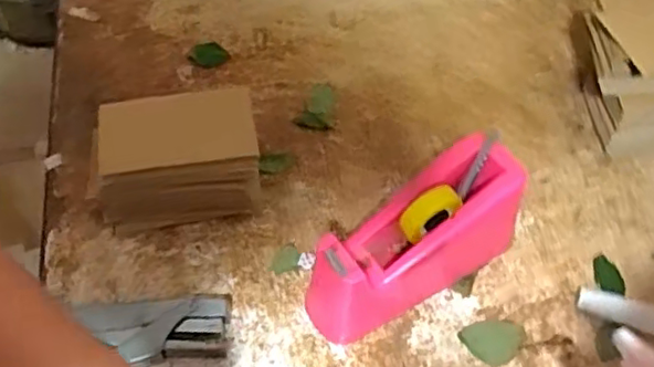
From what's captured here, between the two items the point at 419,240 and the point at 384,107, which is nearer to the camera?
the point at 419,240

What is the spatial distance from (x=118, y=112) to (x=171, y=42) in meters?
0.173

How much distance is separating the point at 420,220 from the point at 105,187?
0.274 metres

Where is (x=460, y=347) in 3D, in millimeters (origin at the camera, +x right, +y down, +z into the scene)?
(114, 141, 600)

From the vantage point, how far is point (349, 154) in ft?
2.338

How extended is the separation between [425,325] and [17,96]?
1.522m

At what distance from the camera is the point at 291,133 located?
0.717 m

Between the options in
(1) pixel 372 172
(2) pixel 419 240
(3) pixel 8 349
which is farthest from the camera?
(1) pixel 372 172

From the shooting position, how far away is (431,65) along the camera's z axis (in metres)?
0.764

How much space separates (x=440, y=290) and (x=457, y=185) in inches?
3.81

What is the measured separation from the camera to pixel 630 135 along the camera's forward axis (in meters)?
0.670

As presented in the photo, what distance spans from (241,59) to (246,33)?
46 millimetres

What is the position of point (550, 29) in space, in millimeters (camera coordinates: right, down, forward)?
(255, -176, 795)

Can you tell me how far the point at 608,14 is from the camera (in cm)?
62.7

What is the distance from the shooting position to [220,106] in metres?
0.651

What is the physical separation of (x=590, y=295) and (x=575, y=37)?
1.032 ft

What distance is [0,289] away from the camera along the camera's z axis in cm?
31.9

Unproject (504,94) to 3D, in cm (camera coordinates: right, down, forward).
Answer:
(19.1, -9.6, 75.0)

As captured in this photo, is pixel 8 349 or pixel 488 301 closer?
pixel 8 349

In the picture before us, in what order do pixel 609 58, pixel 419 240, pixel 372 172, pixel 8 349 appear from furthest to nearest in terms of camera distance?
pixel 372 172, pixel 609 58, pixel 419 240, pixel 8 349

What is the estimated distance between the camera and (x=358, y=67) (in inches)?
30.31

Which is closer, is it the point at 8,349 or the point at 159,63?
the point at 8,349

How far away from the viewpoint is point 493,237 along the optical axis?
60.6 cm
